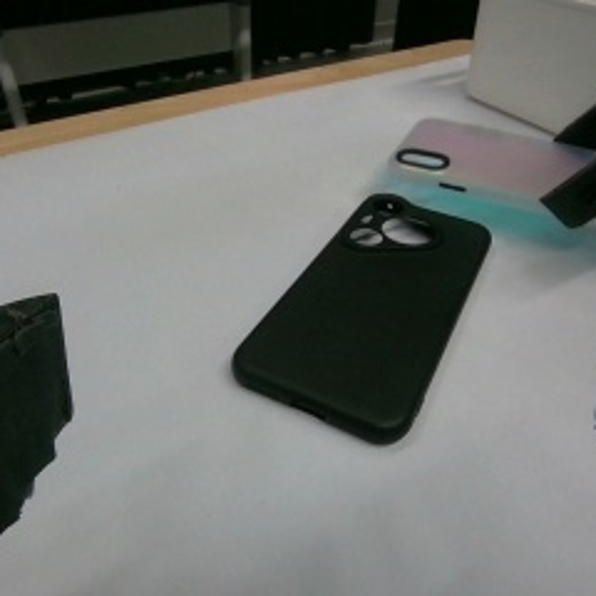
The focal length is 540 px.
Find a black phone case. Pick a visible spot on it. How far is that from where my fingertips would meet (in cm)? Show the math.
Where the fingertips would meet: pixel (332, 329), depth ≈ 11.2 cm
Black phone case: pixel (338, 353), depth ≈ 22.7 cm
Ahead = object depth − fingertip depth = 22.7 − 11.2 = 11.5 cm
Right of the fingertips ≈ 1.4 cm
Down from the fingertips ≈ 1.7 cm
Straight-line distance = √(ahead² + right² + down²) = √(11.5² + 1.4² + 1.7²) = 11.7 cm
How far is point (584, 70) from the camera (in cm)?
38.1
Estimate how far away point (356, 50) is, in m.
2.57
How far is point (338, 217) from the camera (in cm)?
32.6
